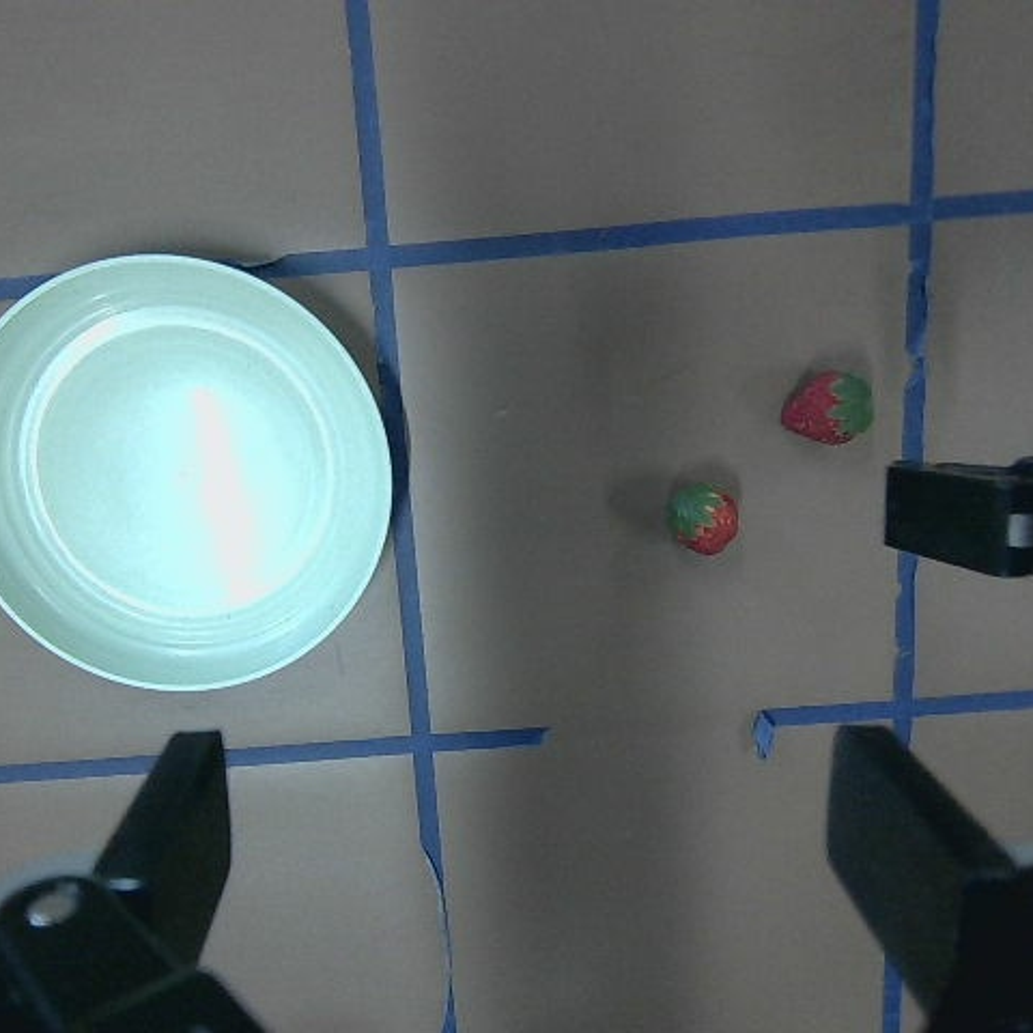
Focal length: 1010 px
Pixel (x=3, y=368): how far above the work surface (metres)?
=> 0.017
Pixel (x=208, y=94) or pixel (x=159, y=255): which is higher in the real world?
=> pixel (x=159, y=255)
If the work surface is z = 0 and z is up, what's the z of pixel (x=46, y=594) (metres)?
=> 0.016
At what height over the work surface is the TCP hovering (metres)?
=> 0.317
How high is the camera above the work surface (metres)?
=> 0.463
